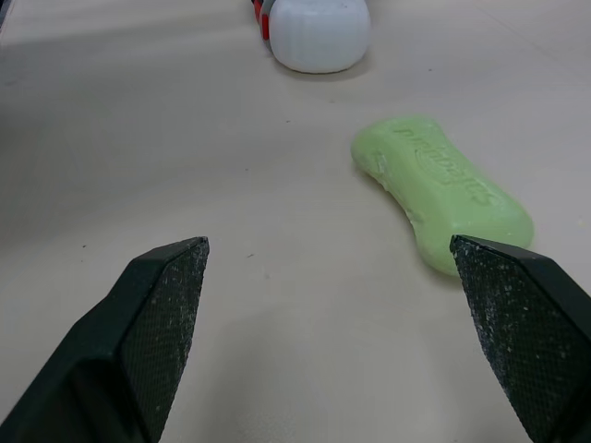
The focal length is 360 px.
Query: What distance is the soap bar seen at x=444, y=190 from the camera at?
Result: Around 14.4cm
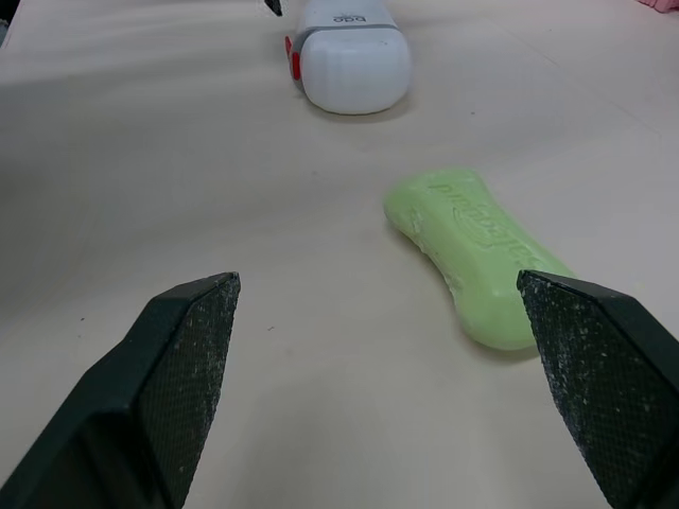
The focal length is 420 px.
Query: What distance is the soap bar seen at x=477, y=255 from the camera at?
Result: Around 15.0cm
